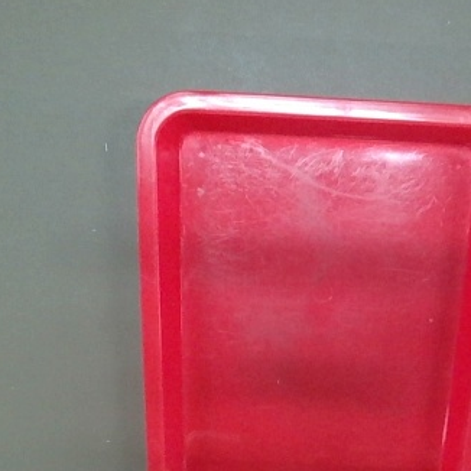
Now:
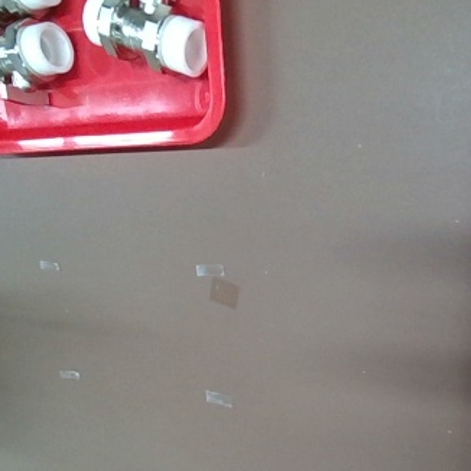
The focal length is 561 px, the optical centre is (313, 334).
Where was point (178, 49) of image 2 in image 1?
out of view
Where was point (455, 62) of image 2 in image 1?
[77, 72]
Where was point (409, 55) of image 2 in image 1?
[29, 57]
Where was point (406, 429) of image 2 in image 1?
[63, 444]
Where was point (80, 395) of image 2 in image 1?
out of view
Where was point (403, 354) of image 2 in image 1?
[52, 367]
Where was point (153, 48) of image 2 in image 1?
out of view
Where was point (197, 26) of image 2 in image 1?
out of view
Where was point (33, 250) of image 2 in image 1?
out of view
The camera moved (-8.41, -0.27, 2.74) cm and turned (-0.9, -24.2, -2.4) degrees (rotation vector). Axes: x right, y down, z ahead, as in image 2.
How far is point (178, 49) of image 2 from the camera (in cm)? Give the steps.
Match in image 1: out of view, so can't triangulate
Depth by eye ≈ 42.9 cm
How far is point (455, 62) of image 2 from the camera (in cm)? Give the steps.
Match in image 1: (77, 72)
Lens distortion: small
Without the rotation = (77, 72) rotated by (0.9, 24.2, 2.4) degrees = (336, 77)
Shift in x = 336 - 455 = -119 px
Pixels from centre = 336 - 313 = 23 px
Depth = (focal length · move right - pixels from centre · move ahead) / shift = (561 · (-8.41) - 23 · 2.74) / (-119) = (-4718.01 - 63.02) / (-119) = -4781.03 / (-119) = 40.2 cm
